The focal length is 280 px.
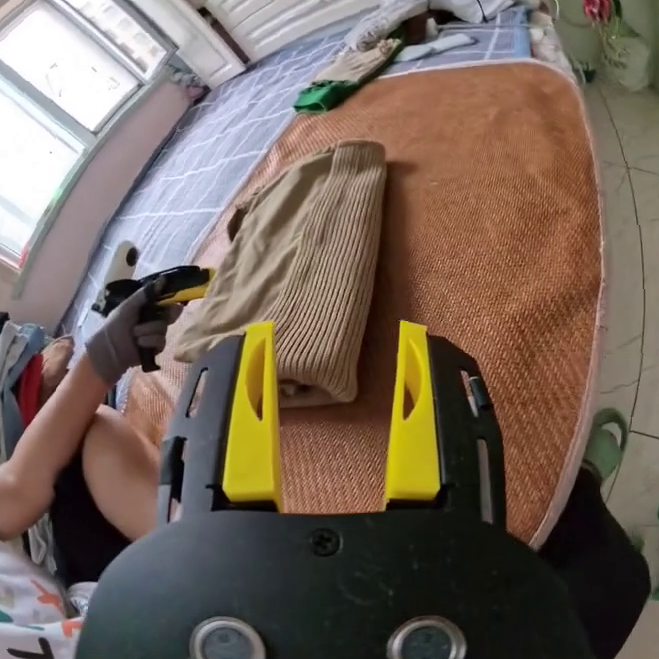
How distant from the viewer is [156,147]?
4.756 feet

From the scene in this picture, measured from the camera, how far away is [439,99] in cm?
36.0

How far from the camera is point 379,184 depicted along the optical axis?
30.2cm

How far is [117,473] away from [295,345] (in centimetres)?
30.1

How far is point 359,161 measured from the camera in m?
0.320

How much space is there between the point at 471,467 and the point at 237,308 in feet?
1.008

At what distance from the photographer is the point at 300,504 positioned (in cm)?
24.5

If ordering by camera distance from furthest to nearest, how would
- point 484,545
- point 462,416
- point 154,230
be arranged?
point 154,230 > point 462,416 > point 484,545

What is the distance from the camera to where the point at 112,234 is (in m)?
1.223

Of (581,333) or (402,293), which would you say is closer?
(581,333)

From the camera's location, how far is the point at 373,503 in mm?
213

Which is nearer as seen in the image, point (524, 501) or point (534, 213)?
point (524, 501)

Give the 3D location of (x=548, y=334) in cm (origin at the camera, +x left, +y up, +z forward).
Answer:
(-18.0, -0.4, 18.9)

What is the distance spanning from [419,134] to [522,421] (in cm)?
40.4

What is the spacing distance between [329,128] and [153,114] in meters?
1.765

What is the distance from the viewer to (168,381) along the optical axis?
42.2 centimetres

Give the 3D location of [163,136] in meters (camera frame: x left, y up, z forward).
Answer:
(1.140, 1.287, 1.453)

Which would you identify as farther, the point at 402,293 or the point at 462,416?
the point at 402,293

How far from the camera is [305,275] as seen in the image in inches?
11.13

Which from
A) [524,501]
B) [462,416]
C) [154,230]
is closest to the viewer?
[462,416]

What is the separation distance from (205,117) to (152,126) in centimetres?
53.7

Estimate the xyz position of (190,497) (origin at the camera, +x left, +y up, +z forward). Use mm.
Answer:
(35, -41, 57)

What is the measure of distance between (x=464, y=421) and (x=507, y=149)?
364 millimetres
